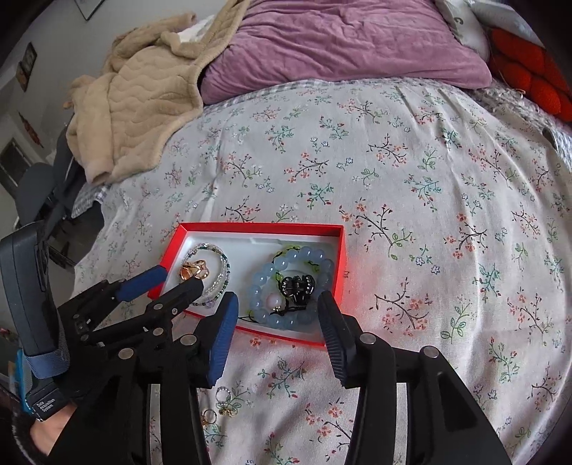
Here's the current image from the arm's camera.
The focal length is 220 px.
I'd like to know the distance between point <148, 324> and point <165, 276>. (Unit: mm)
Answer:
roughly 91 mm
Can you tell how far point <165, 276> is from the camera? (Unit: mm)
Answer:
roughly 198 mm
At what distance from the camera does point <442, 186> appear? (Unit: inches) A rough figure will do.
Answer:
roughly 8 in
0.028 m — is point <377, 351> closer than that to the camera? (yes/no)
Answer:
no
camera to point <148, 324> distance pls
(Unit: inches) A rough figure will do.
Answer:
roughly 4 in
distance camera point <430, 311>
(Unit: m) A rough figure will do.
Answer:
roughly 0.15 m
